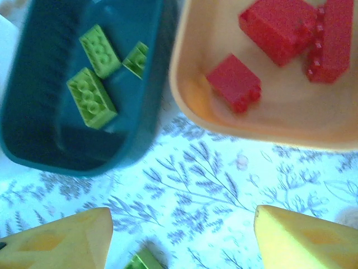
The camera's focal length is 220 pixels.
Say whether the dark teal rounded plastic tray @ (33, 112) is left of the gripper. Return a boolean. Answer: true
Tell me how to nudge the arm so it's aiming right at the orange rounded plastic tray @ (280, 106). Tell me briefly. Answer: 9.4 cm right and 0.9 cm up.
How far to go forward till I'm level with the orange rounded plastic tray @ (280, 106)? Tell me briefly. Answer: Looks like 12.7 cm.
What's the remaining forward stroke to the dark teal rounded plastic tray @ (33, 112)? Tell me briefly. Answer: Estimated 17.1 cm.
